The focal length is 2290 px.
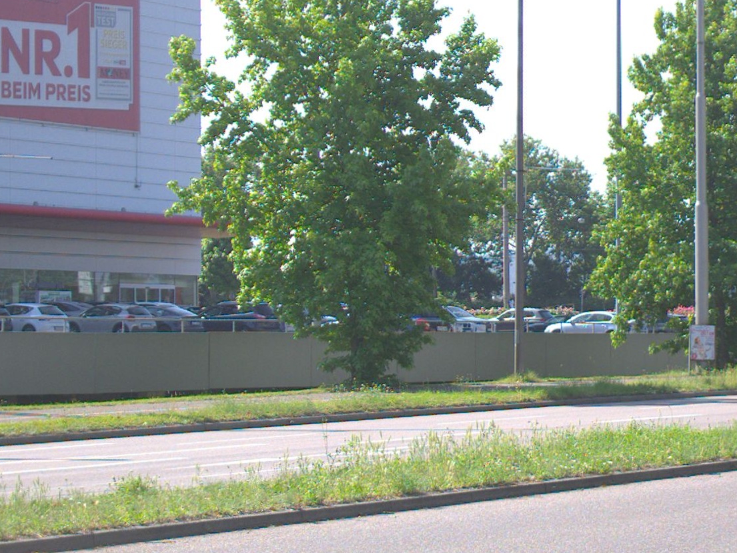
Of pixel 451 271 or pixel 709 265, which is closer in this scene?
pixel 451 271

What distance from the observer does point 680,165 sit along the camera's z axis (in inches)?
2353

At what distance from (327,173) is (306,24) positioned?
3.06 metres

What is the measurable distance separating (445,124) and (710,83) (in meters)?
13.7

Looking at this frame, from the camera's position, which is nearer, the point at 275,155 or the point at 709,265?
the point at 275,155

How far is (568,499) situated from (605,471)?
3.03 ft

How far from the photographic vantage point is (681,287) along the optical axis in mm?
58038

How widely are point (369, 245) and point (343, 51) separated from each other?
473 cm

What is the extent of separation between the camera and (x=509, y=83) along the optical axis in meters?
47.7

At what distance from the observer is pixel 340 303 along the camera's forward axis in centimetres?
4708

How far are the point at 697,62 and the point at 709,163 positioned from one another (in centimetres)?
267

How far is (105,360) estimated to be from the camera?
1903 inches

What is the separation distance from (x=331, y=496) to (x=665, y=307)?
4416 cm

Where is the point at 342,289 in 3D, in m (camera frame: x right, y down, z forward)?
(-0.54, 0.26, 46.94)

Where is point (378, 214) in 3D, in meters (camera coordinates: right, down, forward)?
(0.21, -1.25, 46.30)

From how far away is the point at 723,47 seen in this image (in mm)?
57087

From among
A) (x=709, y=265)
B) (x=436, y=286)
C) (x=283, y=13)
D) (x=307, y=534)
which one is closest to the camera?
(x=307, y=534)

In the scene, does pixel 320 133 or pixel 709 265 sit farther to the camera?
pixel 709 265

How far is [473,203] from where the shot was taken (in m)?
46.3

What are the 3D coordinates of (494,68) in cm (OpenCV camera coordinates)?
(263, -432, 4771)

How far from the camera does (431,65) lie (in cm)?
4708

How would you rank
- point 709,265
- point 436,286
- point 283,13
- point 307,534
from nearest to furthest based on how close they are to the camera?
point 307,534, point 283,13, point 436,286, point 709,265

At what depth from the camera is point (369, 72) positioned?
4548 cm
